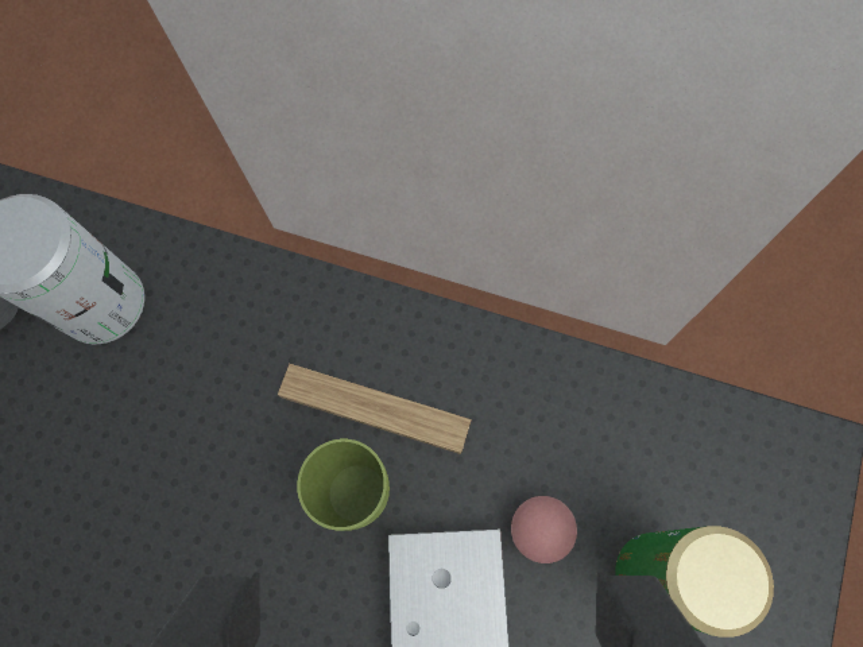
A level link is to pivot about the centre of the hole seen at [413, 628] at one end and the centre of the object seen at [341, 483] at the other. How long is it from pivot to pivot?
Around 9 centimetres
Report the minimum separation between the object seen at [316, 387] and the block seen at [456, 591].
Around 5 centimetres
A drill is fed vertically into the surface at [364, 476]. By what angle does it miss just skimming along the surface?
Around 89°
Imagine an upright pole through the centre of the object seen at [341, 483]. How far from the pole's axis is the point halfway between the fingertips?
Around 8 centimetres
